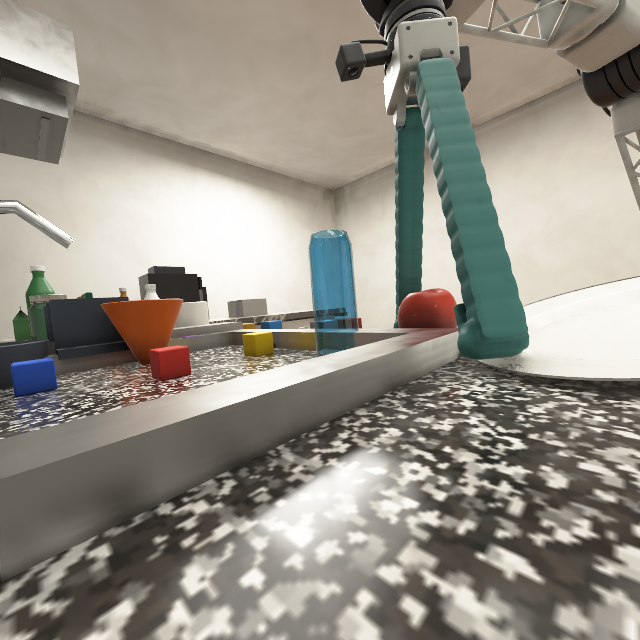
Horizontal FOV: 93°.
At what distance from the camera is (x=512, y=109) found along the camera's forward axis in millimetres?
2905

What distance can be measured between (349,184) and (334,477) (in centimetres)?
472.3

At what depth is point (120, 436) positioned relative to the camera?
95 mm

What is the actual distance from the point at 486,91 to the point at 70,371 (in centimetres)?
350.5

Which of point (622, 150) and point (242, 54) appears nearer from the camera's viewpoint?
point (622, 150)

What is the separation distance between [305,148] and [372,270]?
5.746ft

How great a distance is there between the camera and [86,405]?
22.8cm

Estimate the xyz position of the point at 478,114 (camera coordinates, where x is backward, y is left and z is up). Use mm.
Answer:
(-2939, -1553, 2013)

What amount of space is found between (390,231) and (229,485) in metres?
4.16

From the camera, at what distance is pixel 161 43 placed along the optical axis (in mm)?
1887

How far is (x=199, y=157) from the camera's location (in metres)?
3.12

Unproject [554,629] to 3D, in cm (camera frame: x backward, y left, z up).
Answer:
(-5.3, -4.2, -5.5)

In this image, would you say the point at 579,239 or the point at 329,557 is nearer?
the point at 329,557

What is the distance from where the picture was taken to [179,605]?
6.4 cm

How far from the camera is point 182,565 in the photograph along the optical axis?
7.4cm

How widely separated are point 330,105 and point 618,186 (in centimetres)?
248.3

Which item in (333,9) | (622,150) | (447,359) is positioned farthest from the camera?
(333,9)

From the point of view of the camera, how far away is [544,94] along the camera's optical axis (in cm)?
271.9

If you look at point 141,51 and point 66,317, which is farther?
point 141,51

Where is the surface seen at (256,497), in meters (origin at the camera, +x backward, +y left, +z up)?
(-0.098, 0.021, -0.058)

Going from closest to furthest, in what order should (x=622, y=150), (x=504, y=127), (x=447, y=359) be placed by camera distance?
(x=447, y=359), (x=622, y=150), (x=504, y=127)

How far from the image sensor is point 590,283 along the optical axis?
263.3cm

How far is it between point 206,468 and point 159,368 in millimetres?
211
